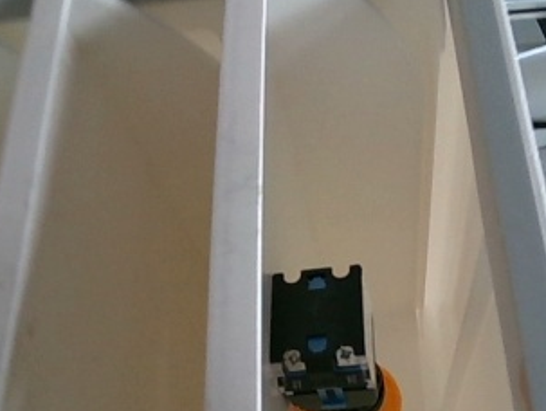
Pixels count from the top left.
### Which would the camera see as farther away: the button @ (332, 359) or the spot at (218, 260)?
the button @ (332, 359)

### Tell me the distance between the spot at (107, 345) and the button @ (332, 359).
7.4 cm

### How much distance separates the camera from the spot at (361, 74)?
25.9 cm

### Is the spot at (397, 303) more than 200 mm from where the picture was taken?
yes

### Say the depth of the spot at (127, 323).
24.6 cm

